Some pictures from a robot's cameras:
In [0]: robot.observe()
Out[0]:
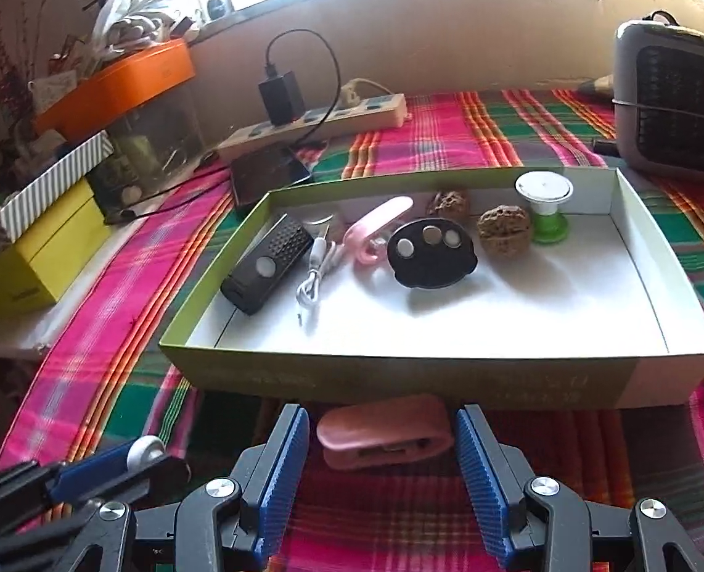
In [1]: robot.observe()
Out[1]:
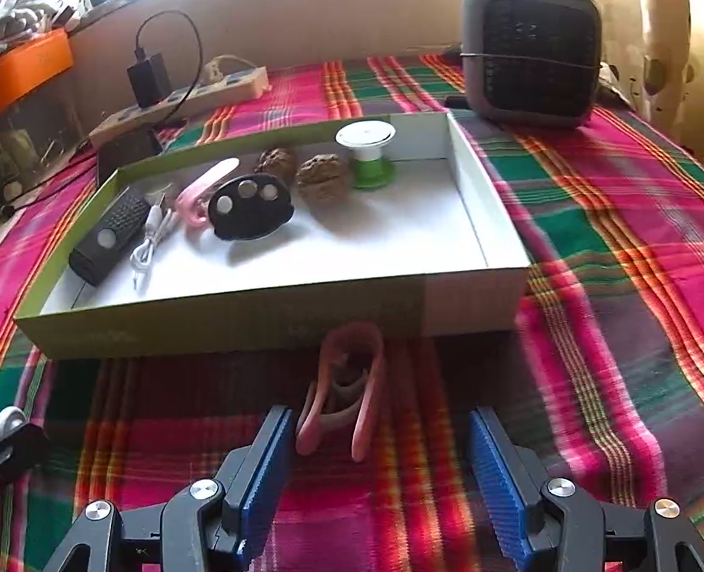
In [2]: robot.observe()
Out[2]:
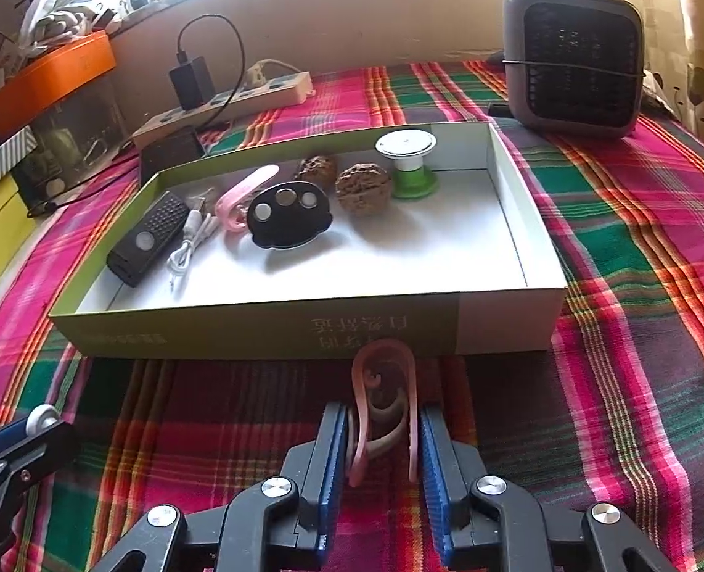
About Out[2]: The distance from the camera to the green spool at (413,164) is 20.9 cm.
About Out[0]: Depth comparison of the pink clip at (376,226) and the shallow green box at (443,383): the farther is the pink clip.
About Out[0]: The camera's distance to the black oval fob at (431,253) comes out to 19.5 cm.
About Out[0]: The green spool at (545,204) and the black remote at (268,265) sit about 16.2 cm from each other.
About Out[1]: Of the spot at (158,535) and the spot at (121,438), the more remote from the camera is the spot at (121,438).
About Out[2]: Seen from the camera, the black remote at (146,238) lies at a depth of 21.2 cm.
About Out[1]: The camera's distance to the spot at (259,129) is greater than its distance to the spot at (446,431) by 20.3 cm.
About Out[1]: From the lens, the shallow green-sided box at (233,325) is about 13.6 cm away.
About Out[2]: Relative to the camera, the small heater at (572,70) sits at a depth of 21.8 cm.
